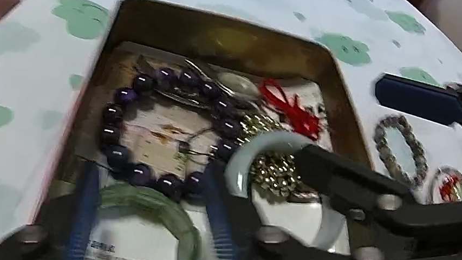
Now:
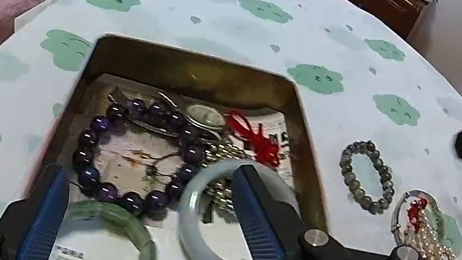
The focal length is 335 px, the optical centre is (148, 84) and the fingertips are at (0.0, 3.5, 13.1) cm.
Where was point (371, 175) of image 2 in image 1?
[404, 151]
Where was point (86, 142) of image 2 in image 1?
[112, 117]
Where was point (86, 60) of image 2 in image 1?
[109, 26]
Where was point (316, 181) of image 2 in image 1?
[365, 155]
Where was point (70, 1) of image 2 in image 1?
out of view
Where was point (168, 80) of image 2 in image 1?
[195, 47]
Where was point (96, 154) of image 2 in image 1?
[122, 130]
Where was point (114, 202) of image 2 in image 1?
[149, 185]
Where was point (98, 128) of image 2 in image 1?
[124, 101]
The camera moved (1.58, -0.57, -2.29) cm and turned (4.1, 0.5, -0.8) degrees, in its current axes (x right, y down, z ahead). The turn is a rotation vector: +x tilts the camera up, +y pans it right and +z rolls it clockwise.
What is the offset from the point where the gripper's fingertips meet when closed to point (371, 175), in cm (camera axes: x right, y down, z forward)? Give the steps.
Match in image 1: (404, 151)
Lens distortion: too large to triangulate
Estimated depth: about 22.1 cm
Right of the camera: about 18.2 cm
Down from the camera: about 7.4 cm
Offset = (right, down, depth) - fingertips = (18.2, 7.4, 22.1) - (0.0, 3.5, 13.1) = (18.2, 3.9, 9.0) cm
Between the fingers? no
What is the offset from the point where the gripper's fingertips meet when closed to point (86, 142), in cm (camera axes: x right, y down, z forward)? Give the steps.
Match in image 1: (112, 117)
Lens distortion: small
With the camera's turn undone = (112, 117) rotated by (-4.1, -0.5, 0.8) degrees = (108, 141)
Shift in x = 108 - 86 = 22 px
Pixels from centre = 108 - 148 = -40 px
Depth = (focal length * move right - pixels from centre * move ahead) / shift = (335 * 1.58 - (-40) * (-2.29)) / 22 = (529.3 - 91.6) / 22 = 437.7 / 22 = 19.9 cm
Right of the camera = (x - centre x) * depth / focal length = (86 - 148) * 19.9 / 335 = -3.7 cm
Down from the camera = (y - centre y) * depth / focal length = (142 - 84) * 19.9 / 335 = 3.4 cm
Offset = (right, down, depth) - fingertips = (-3.7, 3.4, 19.9) - (0.0, 3.5, 13.1) = (-3.7, -0.1, 6.8) cm
Between the fingers? no
